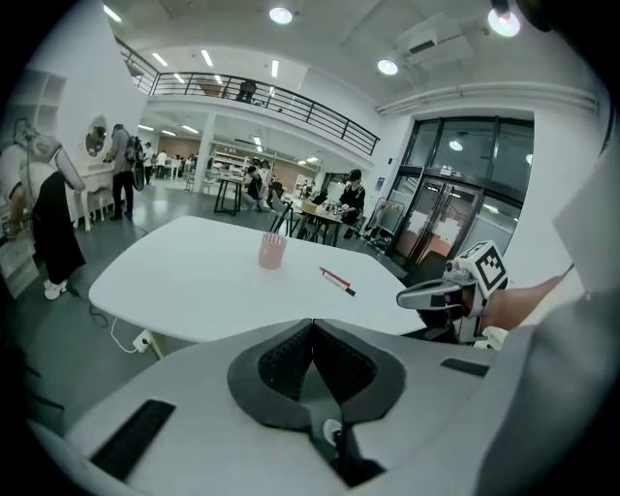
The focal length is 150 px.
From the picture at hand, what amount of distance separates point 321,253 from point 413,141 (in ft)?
17.951

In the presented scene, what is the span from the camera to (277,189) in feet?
14.517

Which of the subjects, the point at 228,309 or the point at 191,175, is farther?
the point at 191,175

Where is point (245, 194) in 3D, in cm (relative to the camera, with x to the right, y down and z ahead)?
(-163.7, -131.9, 335.7)

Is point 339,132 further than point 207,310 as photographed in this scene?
Yes

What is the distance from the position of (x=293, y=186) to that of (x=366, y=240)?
147.19 inches

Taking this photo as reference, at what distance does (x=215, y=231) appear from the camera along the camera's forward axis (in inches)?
22.96

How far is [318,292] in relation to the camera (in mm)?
463

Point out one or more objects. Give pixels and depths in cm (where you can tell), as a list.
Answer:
- pink mesh pen holder [273, 250]
- table [289, 296]: 39.9 cm

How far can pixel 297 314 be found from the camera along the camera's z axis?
352mm

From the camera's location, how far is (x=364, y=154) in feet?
14.480

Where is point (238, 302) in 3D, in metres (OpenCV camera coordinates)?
(-0.174, 0.134, 0.319)

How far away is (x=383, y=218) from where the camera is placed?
418.0cm

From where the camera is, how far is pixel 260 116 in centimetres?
317.3

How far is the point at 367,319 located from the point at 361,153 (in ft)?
17.887

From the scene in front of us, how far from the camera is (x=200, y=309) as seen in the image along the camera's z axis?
257mm

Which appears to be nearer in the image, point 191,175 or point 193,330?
point 193,330

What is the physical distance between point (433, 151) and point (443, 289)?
4.937 meters
